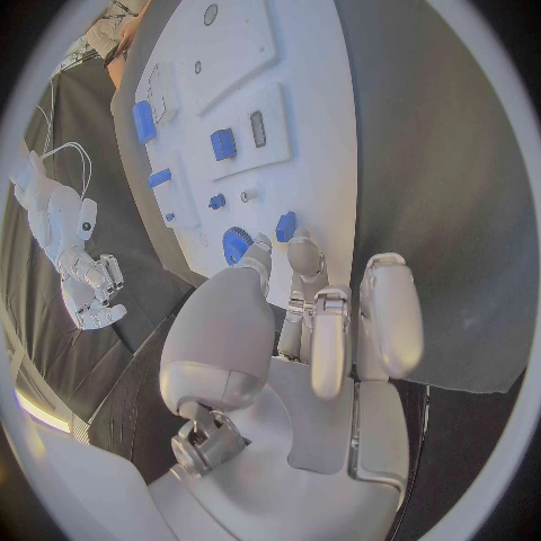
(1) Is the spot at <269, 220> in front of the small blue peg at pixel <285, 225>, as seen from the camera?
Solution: no
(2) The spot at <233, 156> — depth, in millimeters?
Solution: around 128 mm
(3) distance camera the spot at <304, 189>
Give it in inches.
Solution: around 4.8 in
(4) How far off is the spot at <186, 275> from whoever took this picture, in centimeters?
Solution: around 46.7 cm
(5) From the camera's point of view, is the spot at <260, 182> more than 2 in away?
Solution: yes
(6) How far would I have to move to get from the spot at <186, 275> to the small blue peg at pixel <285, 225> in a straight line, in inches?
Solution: around 17.7 in
